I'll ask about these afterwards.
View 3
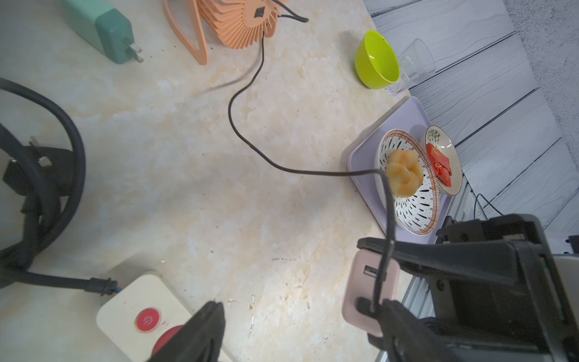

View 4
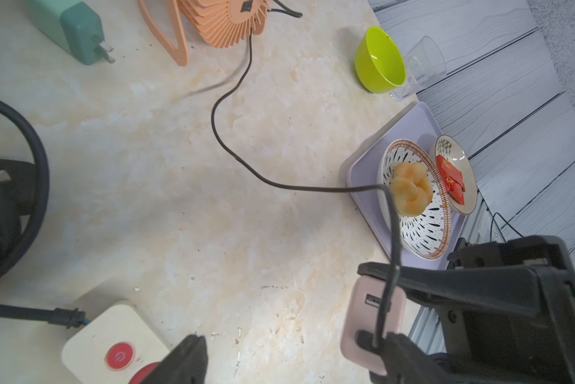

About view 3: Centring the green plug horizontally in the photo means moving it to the right.
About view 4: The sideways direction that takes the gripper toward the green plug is left.
